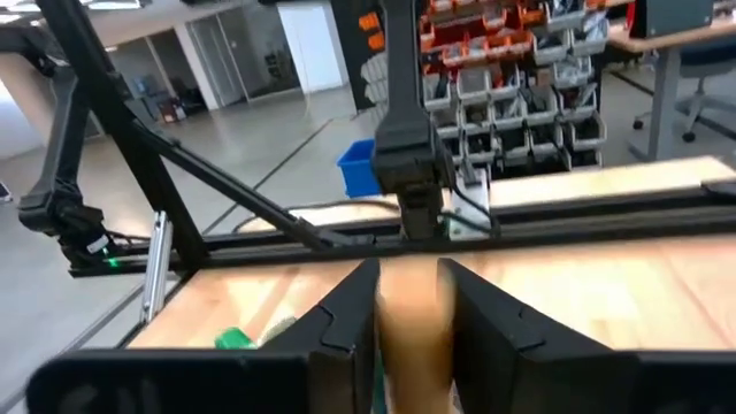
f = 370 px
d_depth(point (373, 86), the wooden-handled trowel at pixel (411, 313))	2.43 metres
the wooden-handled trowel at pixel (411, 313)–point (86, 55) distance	0.54 metres
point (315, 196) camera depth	2.86 metres
